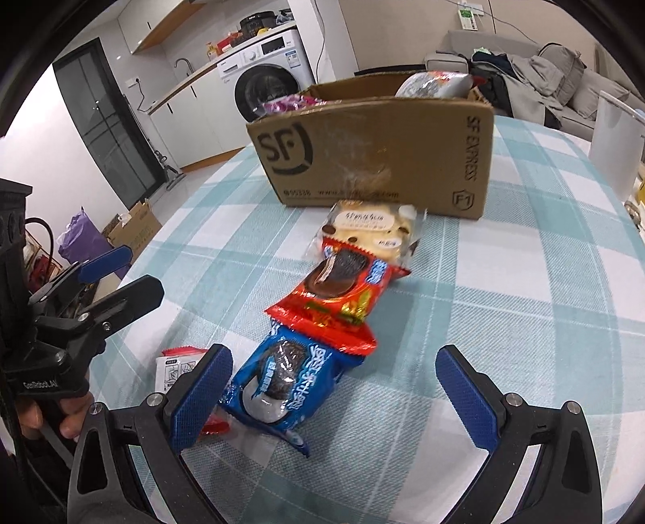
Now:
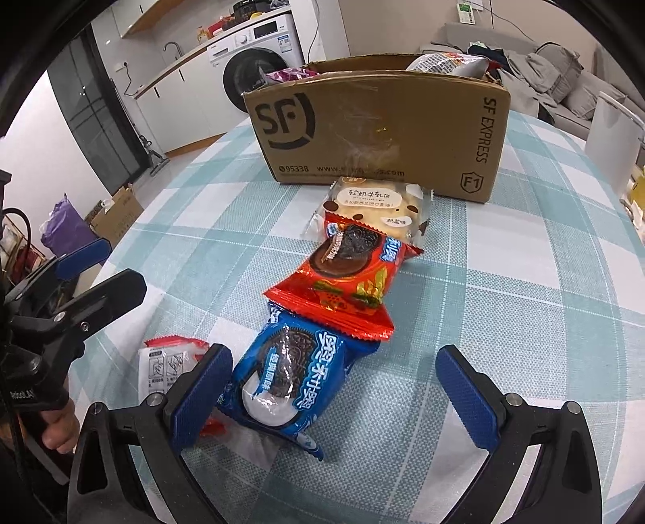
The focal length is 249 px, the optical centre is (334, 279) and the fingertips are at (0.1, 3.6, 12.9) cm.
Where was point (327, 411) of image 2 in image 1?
[316, 415]
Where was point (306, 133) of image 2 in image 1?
[305, 159]
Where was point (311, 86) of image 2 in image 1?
[305, 117]
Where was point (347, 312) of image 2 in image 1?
[335, 329]
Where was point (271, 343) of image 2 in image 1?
[270, 353]
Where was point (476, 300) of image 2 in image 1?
[462, 315]
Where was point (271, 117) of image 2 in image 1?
[273, 145]
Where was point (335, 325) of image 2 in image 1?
[324, 340]
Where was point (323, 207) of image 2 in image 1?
[322, 231]
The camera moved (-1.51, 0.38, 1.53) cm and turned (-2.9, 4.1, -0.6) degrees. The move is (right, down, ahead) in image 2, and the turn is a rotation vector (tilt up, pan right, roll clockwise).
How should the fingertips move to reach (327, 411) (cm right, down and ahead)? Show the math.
Same point in image 1: (316, 415)
Lens distortion: large, but it mostly cancels out here
Corrected for the turn = (316, 415) rotated by (2.9, -4.1, 0.6) degrees = (297, 400)
Parallax in x = 297 - 327 = -30 px
Pixels from centre = 297 - 334 = -37 px
Depth = (focal length * move right - pixels from centre * move ahead) / parallax = (249 * (-1.51) - (-37) * 1.53) / (-30) = (-375.99 - (-56.61)) / (-30) = -319.38 / (-30) = 10.6 cm
Right of the camera: about -0.3 cm
Down from the camera: about 6.3 cm
From the fingertips = (right, down, depth) - fingertips = (-0.3, 6.3, 10.6) - (0.1, 3.6, 12.9) = (-0.4, 2.7, -2.3) cm
Between the fingers? no
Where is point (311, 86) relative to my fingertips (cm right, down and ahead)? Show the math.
Same point in image 1: (305, 117)
Lens distortion: large, but it mostly cancels out here
Corrected for the turn = (305, 117) rotated by (2.9, -4.1, 0.6) degrees = (287, 96)
Parallax in x = 287 - 311 = -24 px
Pixels from centre = 287 - 334 = -47 px
Depth = (focal length * move right - pixels from centre * move ahead) / parallax = (249 * (-1.51) - (-47) * 1.53) / (-24) = (-375.99 - (-71.91)) / (-24) = -304.08 / (-24) = 12.7 cm
Right of the camera: about -1.6 cm
Down from the camera: about -12.8 cm
From the fingertips = (right, down, depth) - fingertips = (-1.6, -12.8, 12.7) - (0.1, 3.6, 12.9) = (-1.7, -16.4, -0.2) cm
Between the fingers? no
